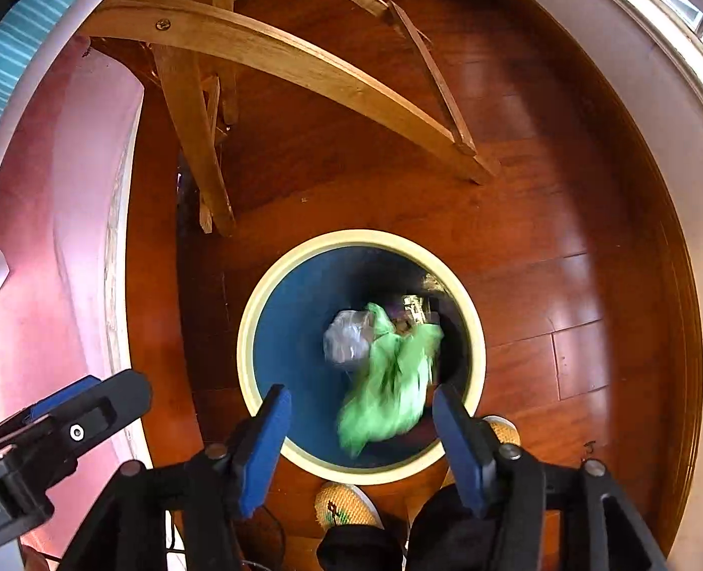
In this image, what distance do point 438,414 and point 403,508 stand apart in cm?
51.4

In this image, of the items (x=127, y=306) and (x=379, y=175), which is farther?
(x=379, y=175)

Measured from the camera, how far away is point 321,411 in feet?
1.19

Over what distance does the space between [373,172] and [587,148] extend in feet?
1.49

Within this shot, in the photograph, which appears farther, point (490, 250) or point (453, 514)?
point (490, 250)

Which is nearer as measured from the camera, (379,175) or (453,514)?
(453,514)

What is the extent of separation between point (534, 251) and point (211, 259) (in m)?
0.63

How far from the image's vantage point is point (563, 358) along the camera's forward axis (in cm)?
42.1

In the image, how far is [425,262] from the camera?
10.58 inches

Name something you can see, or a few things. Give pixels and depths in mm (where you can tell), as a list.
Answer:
- wood floor (538, 224): 461 mm
- bin (248, 346): 289 mm
- green wrapper (391, 392)

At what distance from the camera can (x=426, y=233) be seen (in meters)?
0.51

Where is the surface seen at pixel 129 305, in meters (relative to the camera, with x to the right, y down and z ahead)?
(-0.306, 0.021, 0.345)

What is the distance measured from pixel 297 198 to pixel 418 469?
0.51m

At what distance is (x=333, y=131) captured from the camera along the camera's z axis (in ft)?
1.90

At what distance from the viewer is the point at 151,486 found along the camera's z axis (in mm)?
58

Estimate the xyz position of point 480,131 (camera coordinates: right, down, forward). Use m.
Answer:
(0.244, -0.302, 0.506)

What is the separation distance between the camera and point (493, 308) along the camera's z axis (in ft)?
1.53

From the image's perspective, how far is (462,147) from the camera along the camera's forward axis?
38.7 cm
